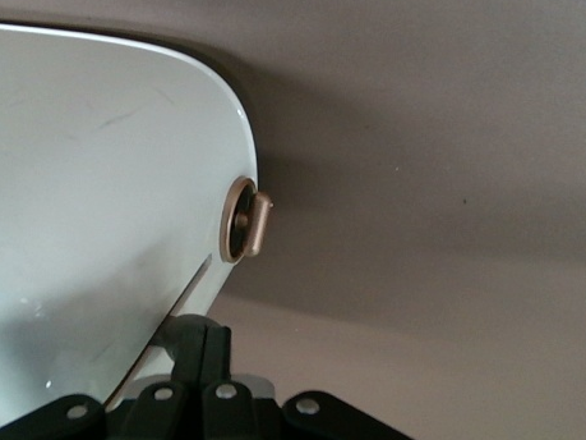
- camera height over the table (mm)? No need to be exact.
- 213 millimetres.
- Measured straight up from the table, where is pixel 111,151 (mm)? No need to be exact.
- 95 millimetres.
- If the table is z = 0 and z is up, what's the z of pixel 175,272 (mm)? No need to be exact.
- 100 millimetres.
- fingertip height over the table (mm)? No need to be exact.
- 116 millimetres.
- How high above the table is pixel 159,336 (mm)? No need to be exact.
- 116 millimetres.
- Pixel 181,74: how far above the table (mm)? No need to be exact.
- 32 millimetres.
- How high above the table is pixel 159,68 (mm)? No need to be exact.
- 36 millimetres.
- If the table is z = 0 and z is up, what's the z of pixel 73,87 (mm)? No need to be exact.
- 72 millimetres.
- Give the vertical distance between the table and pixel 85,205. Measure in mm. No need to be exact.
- 117 millimetres.
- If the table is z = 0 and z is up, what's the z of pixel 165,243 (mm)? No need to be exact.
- 100 millimetres.
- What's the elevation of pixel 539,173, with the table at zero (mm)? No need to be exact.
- 0 millimetres.
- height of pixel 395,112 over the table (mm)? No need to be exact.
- 0 millimetres.
